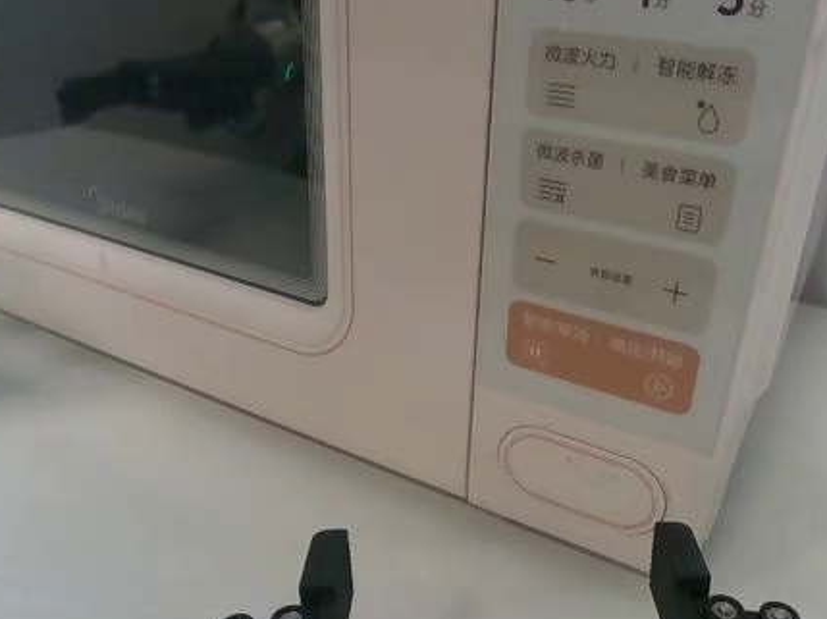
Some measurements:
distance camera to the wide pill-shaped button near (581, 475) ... 9.8 inches.
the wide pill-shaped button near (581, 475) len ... 2.2 inches.
